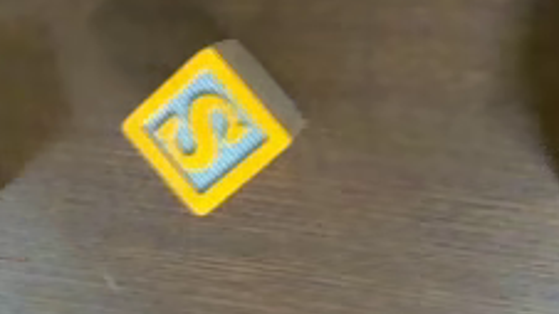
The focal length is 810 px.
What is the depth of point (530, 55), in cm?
19.6
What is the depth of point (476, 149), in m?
0.204
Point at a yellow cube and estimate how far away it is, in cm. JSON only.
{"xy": [218, 122], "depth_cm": 18.9}
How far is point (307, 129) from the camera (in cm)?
21.4
